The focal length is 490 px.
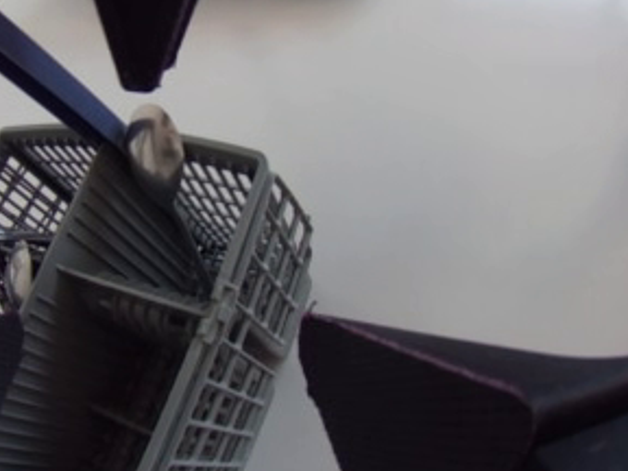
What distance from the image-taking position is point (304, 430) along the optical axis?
242mm

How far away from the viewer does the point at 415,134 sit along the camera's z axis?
0.304m

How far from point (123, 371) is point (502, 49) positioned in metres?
0.316

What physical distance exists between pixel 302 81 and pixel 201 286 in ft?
0.536

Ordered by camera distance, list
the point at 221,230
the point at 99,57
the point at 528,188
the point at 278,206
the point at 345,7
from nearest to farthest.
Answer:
the point at 278,206 → the point at 221,230 → the point at 528,188 → the point at 345,7 → the point at 99,57

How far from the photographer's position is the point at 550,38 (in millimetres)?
316

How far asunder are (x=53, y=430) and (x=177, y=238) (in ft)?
0.368

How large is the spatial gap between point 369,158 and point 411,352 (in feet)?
0.781

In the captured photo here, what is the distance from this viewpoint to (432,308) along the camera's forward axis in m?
0.259

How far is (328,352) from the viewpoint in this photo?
99 millimetres

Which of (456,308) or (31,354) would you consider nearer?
(31,354)

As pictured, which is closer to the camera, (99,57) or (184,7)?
(184,7)

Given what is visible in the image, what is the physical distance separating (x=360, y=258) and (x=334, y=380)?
18.3 centimetres

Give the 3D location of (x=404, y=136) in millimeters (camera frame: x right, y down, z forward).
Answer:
(59, -60, 305)

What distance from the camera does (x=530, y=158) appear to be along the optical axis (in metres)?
0.283

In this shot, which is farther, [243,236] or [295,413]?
[295,413]

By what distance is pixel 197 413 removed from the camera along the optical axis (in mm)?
159

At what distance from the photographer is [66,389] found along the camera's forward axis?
0.613 feet

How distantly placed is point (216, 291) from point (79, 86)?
89 millimetres

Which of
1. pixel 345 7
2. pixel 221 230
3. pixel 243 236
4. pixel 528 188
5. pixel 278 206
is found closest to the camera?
pixel 243 236

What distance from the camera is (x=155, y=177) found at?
0.188 m

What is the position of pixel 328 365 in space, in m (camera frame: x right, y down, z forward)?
(0.004, 0.026, 0.100)

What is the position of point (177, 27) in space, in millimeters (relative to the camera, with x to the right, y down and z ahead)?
(-38, -63, 135)
